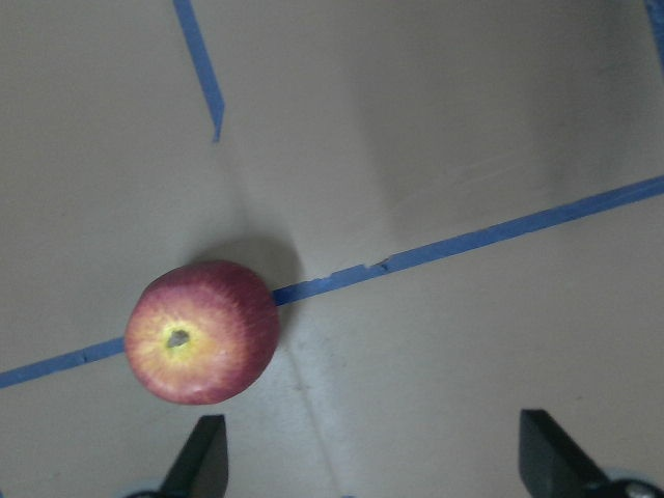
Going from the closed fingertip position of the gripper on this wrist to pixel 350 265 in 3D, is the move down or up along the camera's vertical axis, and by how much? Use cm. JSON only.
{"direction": "up", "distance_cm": 4.9}

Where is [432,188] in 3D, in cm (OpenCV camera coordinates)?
(5.2, -3.2, 26.8)

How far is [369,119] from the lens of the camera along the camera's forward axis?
266 millimetres

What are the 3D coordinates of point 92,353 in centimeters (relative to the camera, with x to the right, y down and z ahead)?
(-15.4, 6.8, 30.1)

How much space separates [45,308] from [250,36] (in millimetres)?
208

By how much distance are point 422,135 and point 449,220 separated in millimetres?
50

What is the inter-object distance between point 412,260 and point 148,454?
0.210 meters

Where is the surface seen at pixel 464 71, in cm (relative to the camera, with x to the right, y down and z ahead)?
(6.8, -9.4, 25.8)

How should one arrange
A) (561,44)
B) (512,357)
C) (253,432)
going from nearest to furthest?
(561,44)
(512,357)
(253,432)

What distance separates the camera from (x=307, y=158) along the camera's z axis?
0.892 ft

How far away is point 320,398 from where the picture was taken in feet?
0.960

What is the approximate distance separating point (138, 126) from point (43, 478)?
0.242 m

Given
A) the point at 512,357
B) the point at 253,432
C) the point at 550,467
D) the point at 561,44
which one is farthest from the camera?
the point at 253,432

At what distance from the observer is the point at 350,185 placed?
272 millimetres

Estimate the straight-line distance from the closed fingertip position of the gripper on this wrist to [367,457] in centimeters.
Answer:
15.3

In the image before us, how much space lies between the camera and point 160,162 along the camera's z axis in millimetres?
279

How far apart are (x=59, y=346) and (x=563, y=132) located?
325mm

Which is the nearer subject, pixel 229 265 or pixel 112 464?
pixel 229 265

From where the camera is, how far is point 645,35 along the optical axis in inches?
9.77

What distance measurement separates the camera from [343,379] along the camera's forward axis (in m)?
0.289

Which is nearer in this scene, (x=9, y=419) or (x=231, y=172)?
(x=231, y=172)

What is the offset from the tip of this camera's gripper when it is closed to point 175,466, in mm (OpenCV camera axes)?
(-50, -7, -44)

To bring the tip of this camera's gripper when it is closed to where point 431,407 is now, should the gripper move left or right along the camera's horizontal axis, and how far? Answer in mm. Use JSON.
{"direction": "right", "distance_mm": 45}

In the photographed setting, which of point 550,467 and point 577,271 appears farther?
point 577,271

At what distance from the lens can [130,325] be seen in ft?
0.771

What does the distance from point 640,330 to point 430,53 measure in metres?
0.195

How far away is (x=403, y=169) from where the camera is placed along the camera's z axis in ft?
0.880
